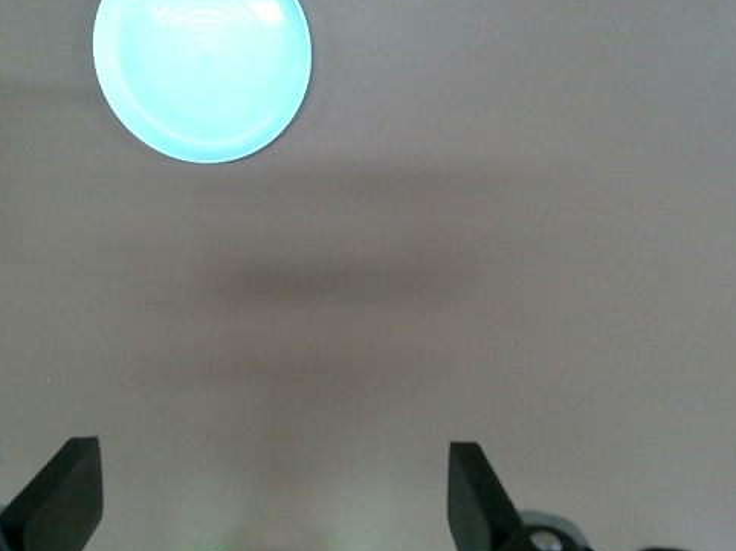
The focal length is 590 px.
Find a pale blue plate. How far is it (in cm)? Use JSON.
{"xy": [202, 51], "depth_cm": 52.1}
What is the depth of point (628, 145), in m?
0.552
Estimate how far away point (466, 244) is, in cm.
57.7
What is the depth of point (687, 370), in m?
0.620
